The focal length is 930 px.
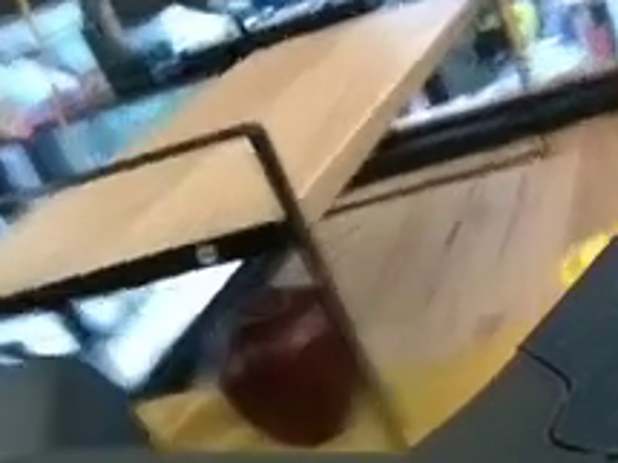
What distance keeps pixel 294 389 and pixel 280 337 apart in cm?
2.6

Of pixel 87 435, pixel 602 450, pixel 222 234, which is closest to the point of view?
pixel 602 450

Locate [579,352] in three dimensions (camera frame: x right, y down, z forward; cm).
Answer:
(2.1, 1.0, 7.3)

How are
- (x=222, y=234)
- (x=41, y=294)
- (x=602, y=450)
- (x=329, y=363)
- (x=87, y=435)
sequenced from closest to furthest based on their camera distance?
(x=602, y=450) < (x=87, y=435) < (x=222, y=234) < (x=41, y=294) < (x=329, y=363)

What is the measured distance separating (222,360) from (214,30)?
1.827 m

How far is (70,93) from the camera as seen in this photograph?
2.398 m

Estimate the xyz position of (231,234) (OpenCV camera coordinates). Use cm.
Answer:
(-2.5, 0.0, 34.7)

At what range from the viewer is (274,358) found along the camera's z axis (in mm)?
452

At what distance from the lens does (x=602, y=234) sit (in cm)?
54.8

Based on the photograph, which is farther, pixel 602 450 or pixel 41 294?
pixel 41 294

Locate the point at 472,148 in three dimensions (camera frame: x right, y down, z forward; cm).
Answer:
(14.0, -7.1, 79.5)

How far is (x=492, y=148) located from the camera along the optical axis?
2.571ft

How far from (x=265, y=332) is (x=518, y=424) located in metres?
0.400

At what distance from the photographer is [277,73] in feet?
2.028

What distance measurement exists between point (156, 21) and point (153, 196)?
1886 millimetres

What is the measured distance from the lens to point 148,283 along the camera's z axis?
0.367 m

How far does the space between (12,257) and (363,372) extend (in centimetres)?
17.2

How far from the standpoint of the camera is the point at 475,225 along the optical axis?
65.1 centimetres

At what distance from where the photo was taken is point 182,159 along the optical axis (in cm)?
48.7

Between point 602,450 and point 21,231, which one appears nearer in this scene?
point 602,450

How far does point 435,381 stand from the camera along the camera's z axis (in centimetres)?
47.4

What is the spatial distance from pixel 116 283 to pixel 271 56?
14.13 inches
